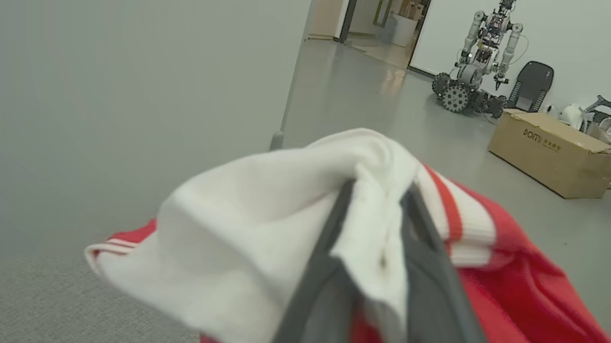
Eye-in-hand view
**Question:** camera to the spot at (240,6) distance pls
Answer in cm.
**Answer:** Maybe 87.4 cm.

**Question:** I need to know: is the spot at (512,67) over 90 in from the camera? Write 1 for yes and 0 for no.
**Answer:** 1

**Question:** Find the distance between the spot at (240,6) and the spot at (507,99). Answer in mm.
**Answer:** roughly 3092 mm

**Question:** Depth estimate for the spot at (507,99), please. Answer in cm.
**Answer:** Estimated at 331.8 cm.

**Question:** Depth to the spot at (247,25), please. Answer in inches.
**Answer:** Close to 36.0 in.

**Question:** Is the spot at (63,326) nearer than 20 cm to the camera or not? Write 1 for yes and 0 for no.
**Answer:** 0

